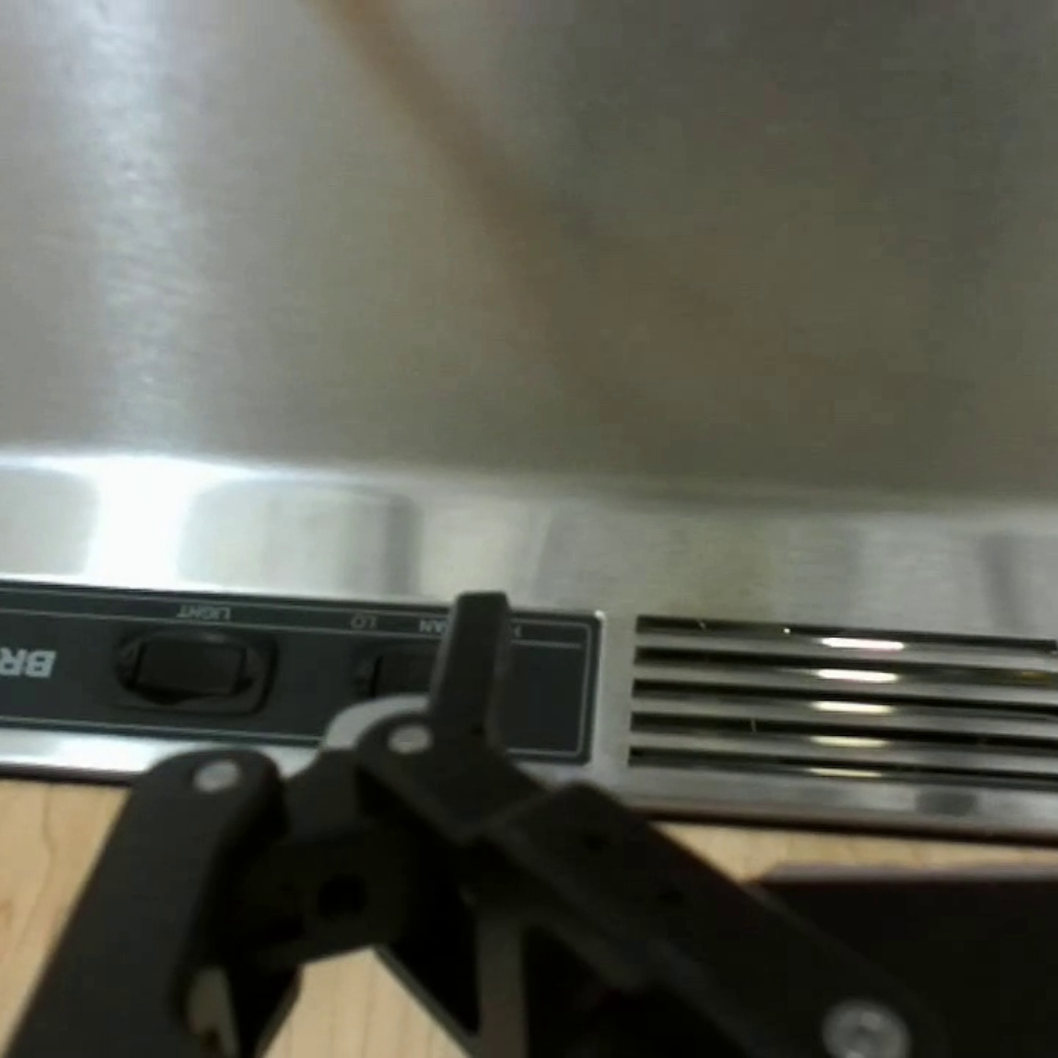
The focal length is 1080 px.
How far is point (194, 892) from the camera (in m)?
0.091
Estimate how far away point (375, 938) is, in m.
0.116
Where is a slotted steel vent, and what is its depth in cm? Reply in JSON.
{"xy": [766, 700], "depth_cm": 20.3}
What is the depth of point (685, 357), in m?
0.198
